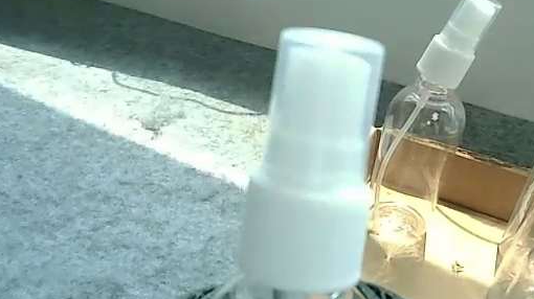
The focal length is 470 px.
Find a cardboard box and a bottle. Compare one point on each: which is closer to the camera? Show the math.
Cardboard box: at (446, 285), depth ≈ 26.7 cm
Bottle: at (425, 113), depth ≈ 24.1 cm
Depths: 24.1 < 26.7
Closer: bottle
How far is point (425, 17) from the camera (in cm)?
40.0
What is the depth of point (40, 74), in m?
0.414
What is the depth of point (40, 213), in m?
0.290
